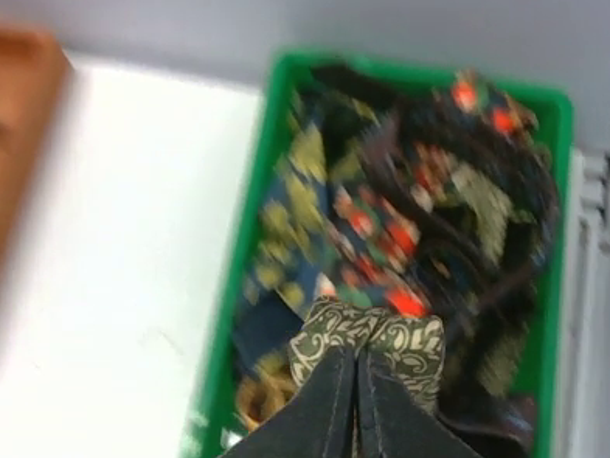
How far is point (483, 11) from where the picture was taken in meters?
0.477

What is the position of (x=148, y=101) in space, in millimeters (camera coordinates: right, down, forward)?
(-138, -112, 626)

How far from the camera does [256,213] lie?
20.25 inches

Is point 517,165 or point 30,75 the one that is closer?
point 517,165

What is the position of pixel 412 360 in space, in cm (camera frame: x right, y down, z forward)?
(2.5, 3.0, 15.3)

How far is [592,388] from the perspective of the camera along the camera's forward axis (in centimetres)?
53.8

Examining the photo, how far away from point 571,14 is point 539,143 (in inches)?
4.31

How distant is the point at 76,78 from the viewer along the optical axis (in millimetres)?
637

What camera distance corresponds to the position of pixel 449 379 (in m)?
0.444

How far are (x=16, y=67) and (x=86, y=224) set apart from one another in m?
0.160

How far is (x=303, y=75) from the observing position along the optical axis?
56.3 cm

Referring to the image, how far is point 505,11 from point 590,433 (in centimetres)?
33.7

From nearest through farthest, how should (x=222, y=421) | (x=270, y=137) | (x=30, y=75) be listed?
(x=222, y=421), (x=270, y=137), (x=30, y=75)

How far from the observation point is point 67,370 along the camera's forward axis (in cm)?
53.7

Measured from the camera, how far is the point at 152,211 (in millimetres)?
585

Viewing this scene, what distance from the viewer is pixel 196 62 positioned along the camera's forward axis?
24.27 inches

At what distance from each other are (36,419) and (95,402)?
0.045 metres

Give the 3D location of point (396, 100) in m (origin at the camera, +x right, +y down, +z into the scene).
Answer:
(0.072, -0.100, 0.529)

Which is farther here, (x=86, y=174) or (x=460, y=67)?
(x=86, y=174)

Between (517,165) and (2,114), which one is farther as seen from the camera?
(2,114)

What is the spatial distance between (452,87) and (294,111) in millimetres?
129

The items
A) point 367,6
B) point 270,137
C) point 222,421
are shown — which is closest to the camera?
point 222,421

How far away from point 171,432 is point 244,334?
111mm
